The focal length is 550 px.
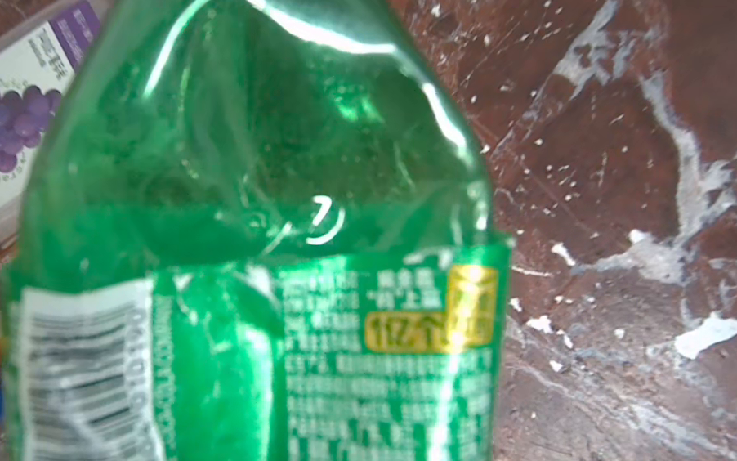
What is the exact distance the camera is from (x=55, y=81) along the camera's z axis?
0.621 feet

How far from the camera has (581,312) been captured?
24.4cm

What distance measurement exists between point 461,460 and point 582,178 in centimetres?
19.8

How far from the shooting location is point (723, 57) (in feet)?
0.851

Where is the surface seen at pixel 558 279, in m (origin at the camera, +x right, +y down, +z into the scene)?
(0.073, 0.017, 0.244)

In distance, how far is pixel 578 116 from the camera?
25.1cm

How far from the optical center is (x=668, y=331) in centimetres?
24.7

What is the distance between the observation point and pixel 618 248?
0.814ft

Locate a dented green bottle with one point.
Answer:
(254, 220)

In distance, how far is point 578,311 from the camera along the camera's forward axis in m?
0.244

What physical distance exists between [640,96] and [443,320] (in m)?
0.221

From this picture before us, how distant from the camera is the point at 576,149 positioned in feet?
0.820

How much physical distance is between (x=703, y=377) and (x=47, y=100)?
27.2cm

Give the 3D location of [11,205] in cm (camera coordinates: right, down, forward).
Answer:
(-13.6, -0.8, 18.6)

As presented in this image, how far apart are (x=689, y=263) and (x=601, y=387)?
58mm
